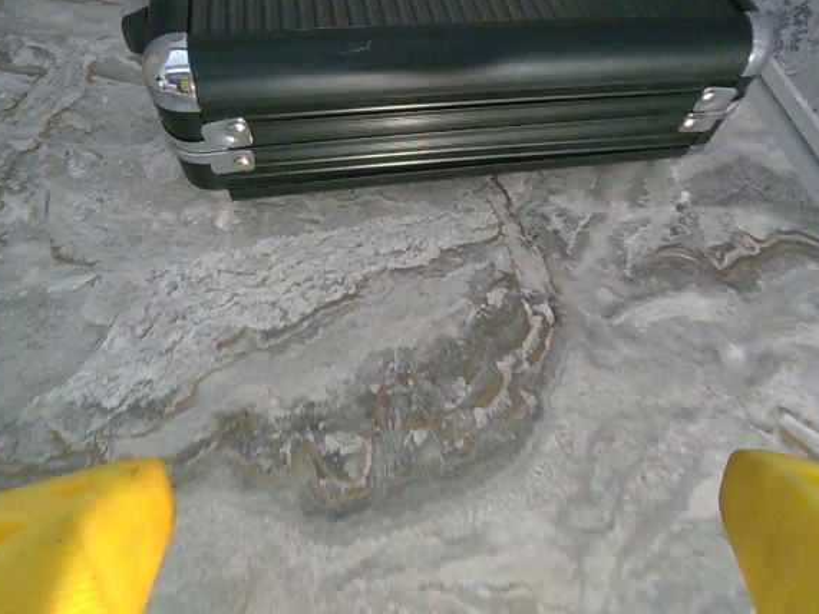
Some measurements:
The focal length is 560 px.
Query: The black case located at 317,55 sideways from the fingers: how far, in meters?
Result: left 0.037 m
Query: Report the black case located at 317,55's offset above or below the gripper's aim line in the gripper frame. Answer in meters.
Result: up 0.059 m
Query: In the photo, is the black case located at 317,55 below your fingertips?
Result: no
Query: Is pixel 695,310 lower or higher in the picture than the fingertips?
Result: higher
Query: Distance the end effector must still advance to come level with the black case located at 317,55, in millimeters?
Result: 105 mm
